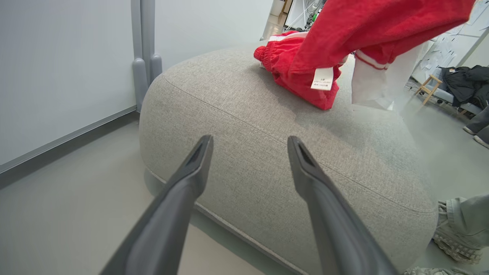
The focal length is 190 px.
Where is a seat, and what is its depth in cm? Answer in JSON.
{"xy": [267, 152], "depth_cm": 27.3}
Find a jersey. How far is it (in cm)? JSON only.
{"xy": [374, 26], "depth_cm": 20.7}
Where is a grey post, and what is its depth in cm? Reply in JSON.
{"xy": [143, 57], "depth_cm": 57.3}
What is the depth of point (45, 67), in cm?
35.9
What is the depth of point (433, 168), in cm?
124.0
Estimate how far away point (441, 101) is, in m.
2.44
